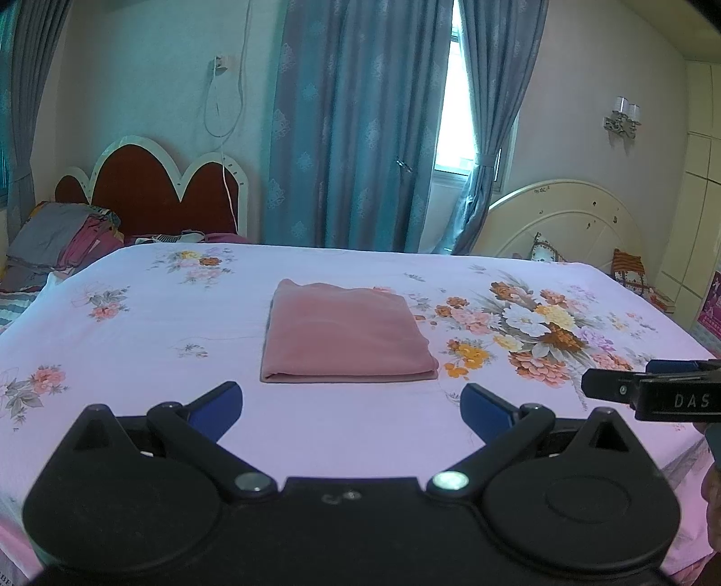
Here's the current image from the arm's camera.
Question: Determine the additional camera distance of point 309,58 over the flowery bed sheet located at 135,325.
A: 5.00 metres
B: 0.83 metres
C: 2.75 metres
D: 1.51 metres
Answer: B

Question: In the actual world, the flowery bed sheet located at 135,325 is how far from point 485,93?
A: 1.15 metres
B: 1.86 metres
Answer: B

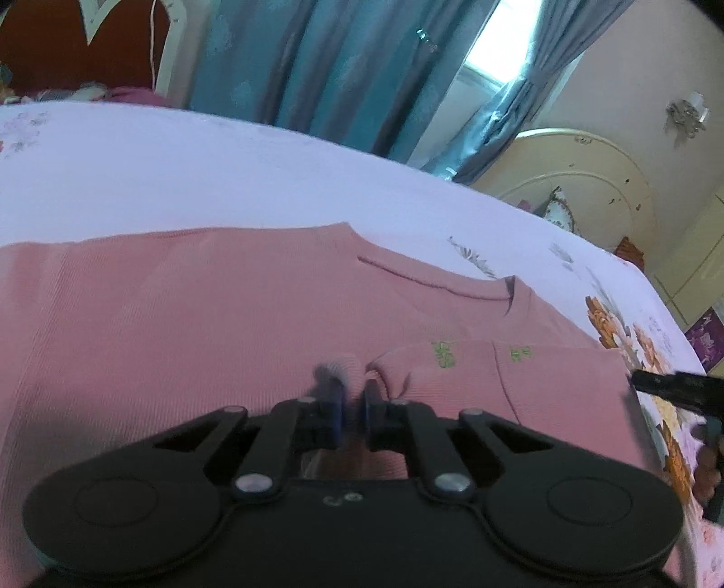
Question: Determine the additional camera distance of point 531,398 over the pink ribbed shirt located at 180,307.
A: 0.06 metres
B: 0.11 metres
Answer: A

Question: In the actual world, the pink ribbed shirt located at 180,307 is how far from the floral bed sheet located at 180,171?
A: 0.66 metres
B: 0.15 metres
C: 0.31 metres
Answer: B

